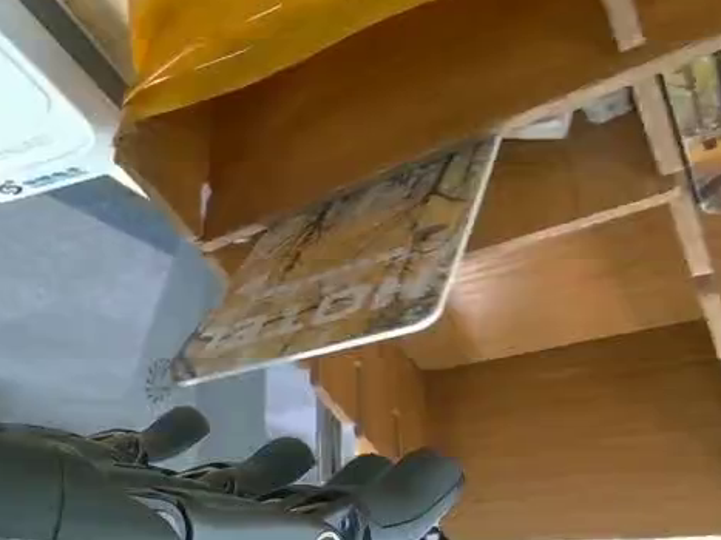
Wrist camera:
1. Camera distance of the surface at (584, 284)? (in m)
0.212
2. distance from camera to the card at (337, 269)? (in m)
0.116
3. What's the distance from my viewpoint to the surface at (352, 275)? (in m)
0.111
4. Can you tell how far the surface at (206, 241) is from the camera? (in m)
0.160
